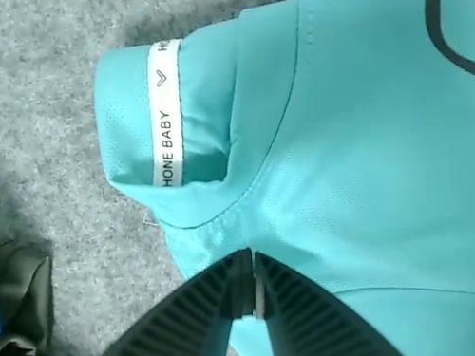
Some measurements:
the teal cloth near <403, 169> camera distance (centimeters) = 15.5
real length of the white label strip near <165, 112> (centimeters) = 4.9
